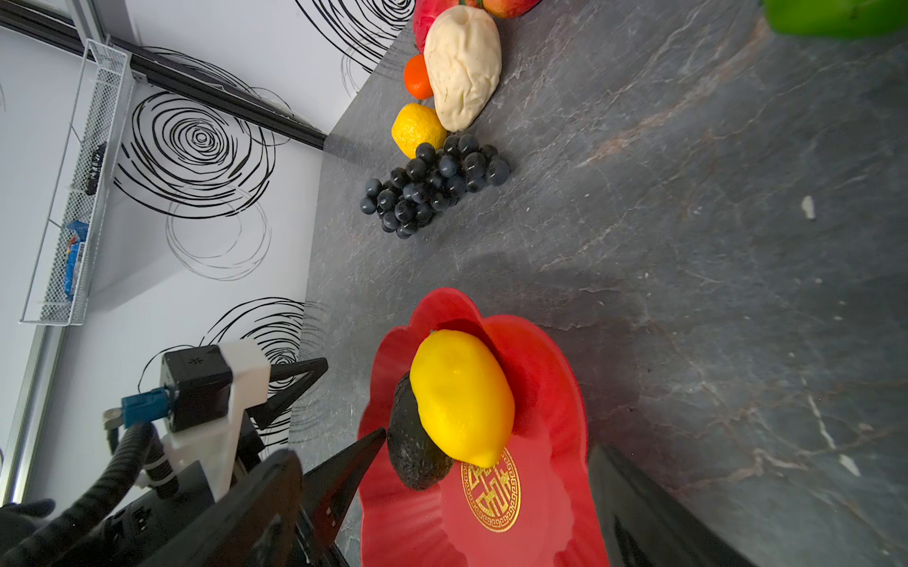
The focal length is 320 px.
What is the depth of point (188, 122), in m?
0.690
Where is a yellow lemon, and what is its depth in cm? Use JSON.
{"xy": [461, 390], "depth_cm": 19.3}
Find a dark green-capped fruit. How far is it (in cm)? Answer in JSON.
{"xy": [421, 463], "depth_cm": 22.9}
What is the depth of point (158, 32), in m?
0.610
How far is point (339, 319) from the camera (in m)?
0.537
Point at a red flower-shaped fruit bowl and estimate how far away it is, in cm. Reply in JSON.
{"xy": [515, 512], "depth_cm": 21.3}
